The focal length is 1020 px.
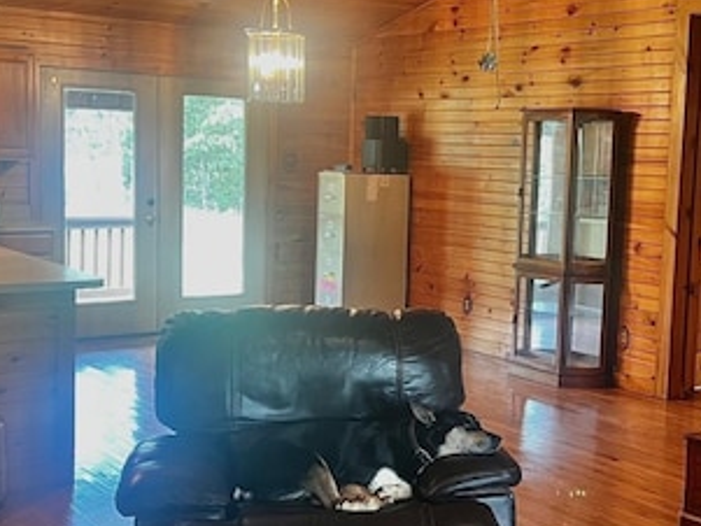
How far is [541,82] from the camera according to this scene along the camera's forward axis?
659 cm

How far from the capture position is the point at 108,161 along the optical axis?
7.52 meters

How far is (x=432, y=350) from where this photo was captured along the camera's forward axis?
129 inches

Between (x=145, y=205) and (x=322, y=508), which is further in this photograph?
(x=145, y=205)

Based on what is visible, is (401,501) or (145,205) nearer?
(401,501)

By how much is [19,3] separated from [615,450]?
15.9 feet

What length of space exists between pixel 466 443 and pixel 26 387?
6.74ft

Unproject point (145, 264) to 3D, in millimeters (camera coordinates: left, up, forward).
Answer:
(1508, -9, 7694)

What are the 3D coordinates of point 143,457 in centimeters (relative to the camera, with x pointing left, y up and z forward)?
(57, -54, 290)

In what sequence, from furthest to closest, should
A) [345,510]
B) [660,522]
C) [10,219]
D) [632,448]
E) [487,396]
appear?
[10,219] → [487,396] → [632,448] → [660,522] → [345,510]

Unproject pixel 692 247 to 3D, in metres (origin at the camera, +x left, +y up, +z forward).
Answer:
(-2.00, 0.09, 5.80)

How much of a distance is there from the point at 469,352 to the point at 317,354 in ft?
13.7

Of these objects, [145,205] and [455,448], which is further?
[145,205]

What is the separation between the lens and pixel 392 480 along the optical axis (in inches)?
116

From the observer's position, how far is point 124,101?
753cm

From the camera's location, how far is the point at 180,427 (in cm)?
317

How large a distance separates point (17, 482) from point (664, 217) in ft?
12.3

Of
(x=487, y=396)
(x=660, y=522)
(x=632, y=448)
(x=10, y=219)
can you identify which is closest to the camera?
(x=660, y=522)

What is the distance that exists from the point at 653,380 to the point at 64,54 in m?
4.56

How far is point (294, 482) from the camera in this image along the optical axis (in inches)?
111

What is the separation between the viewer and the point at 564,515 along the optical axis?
13.0 ft

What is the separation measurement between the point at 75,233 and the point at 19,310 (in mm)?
3329

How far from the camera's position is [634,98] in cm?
598
